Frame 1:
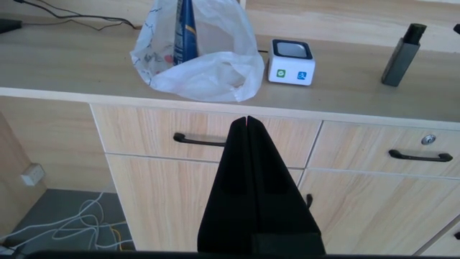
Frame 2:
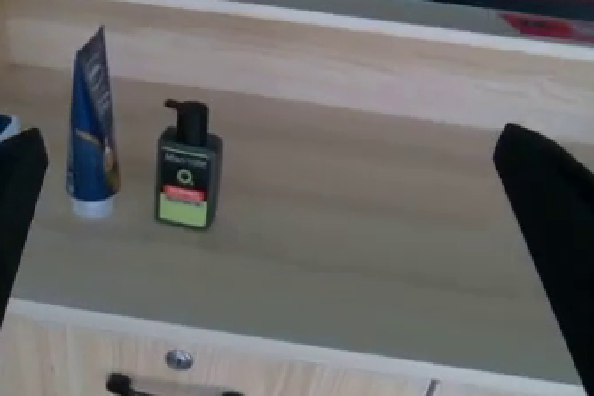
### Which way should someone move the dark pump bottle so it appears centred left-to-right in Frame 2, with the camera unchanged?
right

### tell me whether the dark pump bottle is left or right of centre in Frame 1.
right

